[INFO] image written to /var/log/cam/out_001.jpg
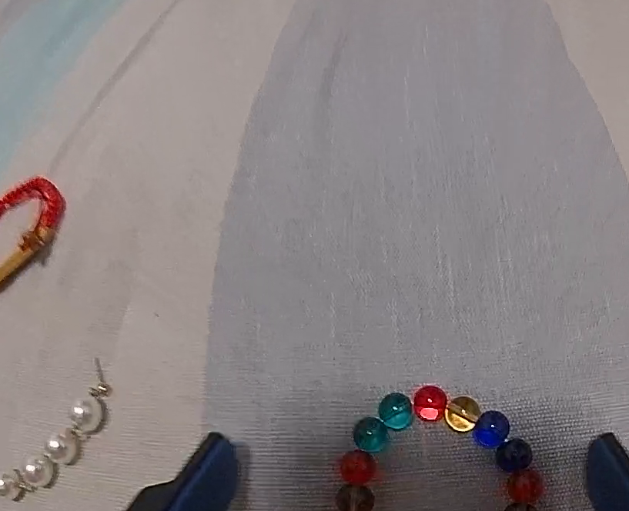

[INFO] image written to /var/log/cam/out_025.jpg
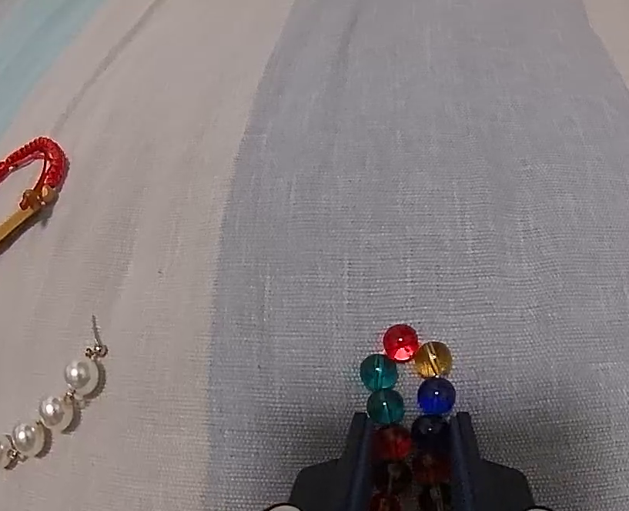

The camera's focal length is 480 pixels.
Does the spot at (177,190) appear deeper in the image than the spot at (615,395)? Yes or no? yes
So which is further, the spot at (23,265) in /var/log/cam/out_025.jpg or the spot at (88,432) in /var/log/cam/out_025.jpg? the spot at (23,265) in /var/log/cam/out_025.jpg
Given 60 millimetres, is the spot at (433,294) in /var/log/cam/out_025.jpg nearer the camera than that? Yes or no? no
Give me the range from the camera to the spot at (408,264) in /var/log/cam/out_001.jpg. 144 millimetres
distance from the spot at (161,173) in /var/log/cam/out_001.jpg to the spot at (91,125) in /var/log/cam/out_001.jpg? 68 millimetres
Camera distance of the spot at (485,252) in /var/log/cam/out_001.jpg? 142 millimetres
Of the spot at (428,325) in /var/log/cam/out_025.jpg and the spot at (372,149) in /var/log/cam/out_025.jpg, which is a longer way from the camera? the spot at (372,149) in /var/log/cam/out_025.jpg
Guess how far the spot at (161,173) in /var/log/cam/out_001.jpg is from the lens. 181 millimetres
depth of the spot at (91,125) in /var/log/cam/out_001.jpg 212 millimetres
